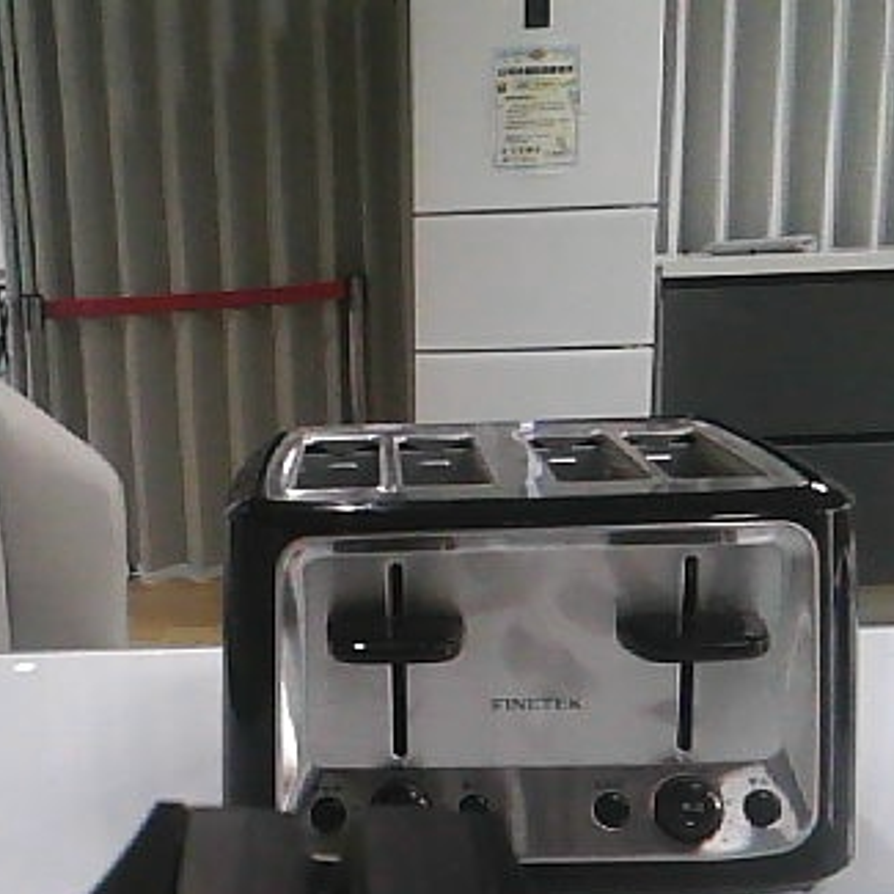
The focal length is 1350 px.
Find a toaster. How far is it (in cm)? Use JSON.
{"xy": [568, 631], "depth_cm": 53.4}
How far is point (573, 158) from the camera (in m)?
3.189
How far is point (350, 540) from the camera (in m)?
0.527
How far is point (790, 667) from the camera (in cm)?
53.1
